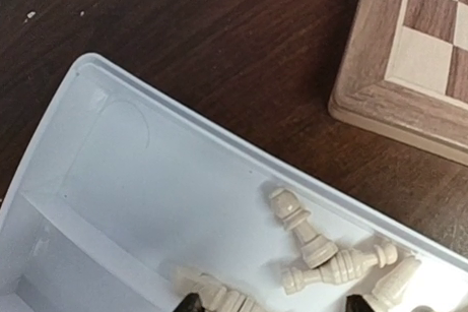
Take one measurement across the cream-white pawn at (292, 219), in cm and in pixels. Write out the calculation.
Physical size ≈ 4.1 cm
Edge pixels: (272, 194), (326, 260)
Size in pixels = sqrt((326 - 272)^2 + (260 - 194)^2) = 85 px
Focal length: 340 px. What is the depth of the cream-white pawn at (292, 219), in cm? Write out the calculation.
Distance = focal length * physical size / size in pixels = 340 * 4.1 / 85 = 16.4 cm
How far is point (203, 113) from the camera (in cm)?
18.8
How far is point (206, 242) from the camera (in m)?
0.170
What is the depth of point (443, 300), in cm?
15.5
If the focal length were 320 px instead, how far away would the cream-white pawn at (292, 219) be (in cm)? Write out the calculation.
Distance = focal length * physical size / size in pixels = 320 * 4.1 / 85 = 15.4 cm
